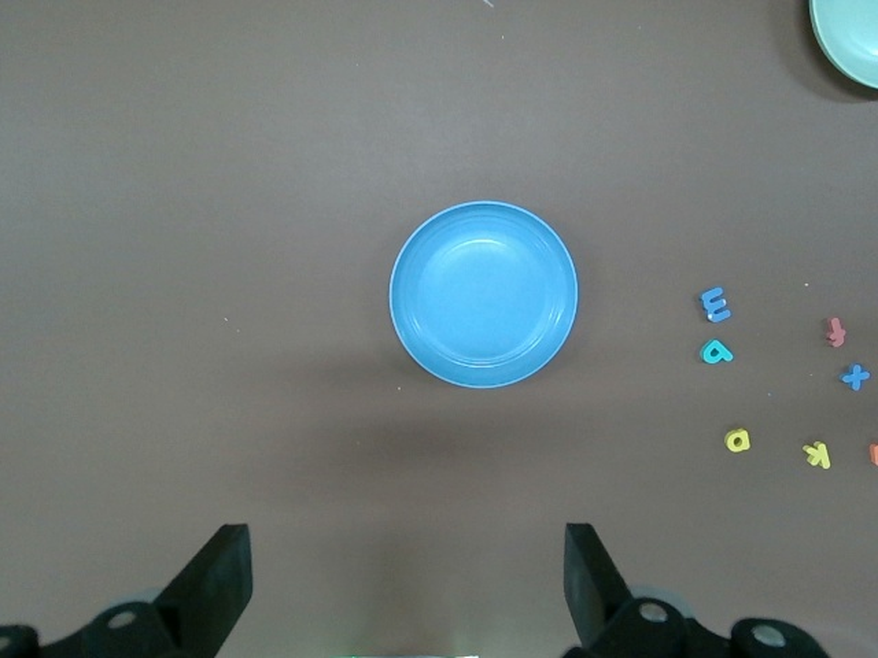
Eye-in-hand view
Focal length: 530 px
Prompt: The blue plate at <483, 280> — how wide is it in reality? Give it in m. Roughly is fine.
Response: It's about 0.20 metres across.

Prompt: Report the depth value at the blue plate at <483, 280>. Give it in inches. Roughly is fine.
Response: Depth: 23 inches.

